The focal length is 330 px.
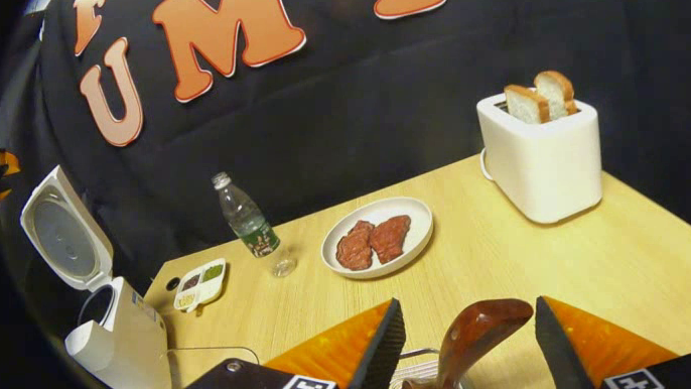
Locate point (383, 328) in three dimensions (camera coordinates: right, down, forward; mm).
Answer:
(11, 62, 122)

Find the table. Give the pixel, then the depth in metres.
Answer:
(622, 266), 0.256 metres

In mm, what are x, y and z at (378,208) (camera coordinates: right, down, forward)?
(60, 28, 595)

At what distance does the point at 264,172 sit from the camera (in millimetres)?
758

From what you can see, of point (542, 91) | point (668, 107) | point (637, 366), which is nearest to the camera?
point (637, 366)

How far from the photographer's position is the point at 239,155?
74.2 cm

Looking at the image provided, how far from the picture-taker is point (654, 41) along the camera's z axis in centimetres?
38.2

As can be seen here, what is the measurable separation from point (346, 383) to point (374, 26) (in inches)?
24.60

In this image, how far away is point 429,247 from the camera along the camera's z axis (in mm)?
473

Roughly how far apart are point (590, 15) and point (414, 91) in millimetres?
449

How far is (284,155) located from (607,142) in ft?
2.56

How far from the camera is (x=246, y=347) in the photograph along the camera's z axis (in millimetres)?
452

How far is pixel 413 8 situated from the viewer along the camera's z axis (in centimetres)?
51.0

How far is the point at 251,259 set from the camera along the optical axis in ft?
2.33

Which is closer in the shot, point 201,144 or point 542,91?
point 542,91

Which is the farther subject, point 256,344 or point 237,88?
point 237,88

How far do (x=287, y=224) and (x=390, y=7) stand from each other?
0.59 meters

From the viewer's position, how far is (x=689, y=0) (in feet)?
0.76
